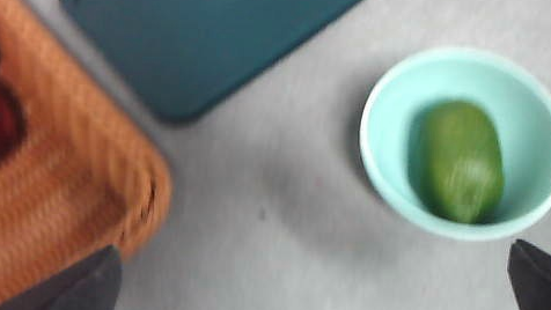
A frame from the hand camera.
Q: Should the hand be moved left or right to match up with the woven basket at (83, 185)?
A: Left
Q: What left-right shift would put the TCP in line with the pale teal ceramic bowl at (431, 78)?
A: 7.3 cm to the right
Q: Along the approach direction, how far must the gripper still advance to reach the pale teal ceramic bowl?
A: 22.9 cm
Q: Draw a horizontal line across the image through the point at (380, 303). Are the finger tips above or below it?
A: Above
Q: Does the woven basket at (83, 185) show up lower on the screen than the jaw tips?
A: No
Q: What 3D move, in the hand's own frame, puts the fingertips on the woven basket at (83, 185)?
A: 15.4 cm to the left, then 8.4 cm down, then 20.6 cm forward
